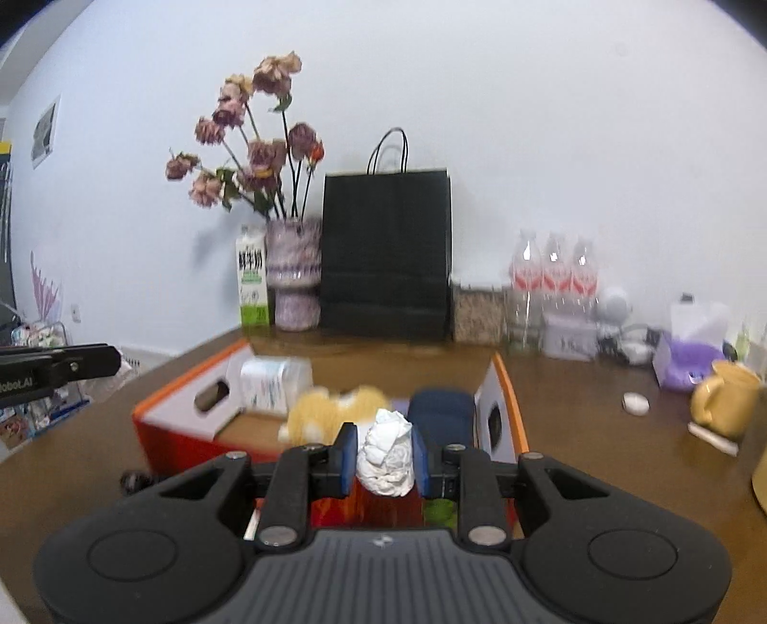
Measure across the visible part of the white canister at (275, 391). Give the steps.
True span ≈ 6.9 cm
Edges: (274, 416), (277, 357)
Span in the image = √((277 - 274)² + (416 - 357)²) = 59 px
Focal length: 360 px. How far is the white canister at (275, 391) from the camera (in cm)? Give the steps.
Distance = focal length × true span / span in the image = 360 × 6.9 / 59 = 42.1 cm
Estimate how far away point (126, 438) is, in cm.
34.4
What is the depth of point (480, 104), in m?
0.61
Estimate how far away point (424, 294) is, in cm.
66.5
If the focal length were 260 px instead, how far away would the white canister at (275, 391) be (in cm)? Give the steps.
Distance = focal length × true span / span in the image = 260 × 6.9 / 59 = 30.4 cm
